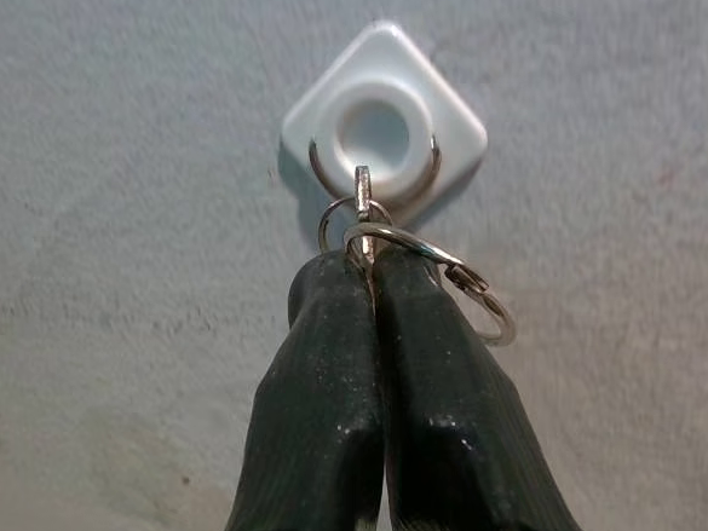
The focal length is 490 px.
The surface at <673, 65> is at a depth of 3.5 inches.
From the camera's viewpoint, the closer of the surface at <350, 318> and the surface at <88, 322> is the surface at <350, 318>.
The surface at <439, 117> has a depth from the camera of 4.0 inches.
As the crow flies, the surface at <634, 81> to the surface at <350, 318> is 2.7 inches.
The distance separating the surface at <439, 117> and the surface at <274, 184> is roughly 1.7 inches.
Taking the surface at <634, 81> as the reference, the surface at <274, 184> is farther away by 1.2 inches.
